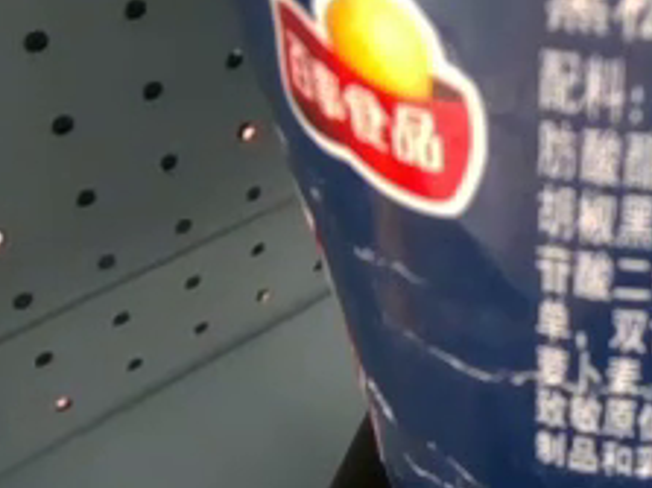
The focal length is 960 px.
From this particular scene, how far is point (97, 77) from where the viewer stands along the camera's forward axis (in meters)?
0.263

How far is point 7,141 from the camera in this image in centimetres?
26.0

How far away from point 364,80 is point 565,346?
0.59 inches

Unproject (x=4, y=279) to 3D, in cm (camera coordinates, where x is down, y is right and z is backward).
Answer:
(1.0, -8.2, -28.4)

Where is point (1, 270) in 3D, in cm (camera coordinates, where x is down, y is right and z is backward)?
(0.8, -8.2, -28.2)

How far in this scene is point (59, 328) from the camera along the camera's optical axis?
0.306 metres

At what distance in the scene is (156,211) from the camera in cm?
30.0

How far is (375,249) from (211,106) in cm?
24.5

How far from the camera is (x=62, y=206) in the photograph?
0.919 ft

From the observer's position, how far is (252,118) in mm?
299

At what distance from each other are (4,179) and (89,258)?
38 mm

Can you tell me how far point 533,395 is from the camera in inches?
1.84

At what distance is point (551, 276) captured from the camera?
0.138 ft

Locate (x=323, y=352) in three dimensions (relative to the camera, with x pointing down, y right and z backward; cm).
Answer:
(3.9, 0.1, -35.9)

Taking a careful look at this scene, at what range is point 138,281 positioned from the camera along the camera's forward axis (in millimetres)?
312

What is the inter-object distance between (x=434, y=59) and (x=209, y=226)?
279 mm
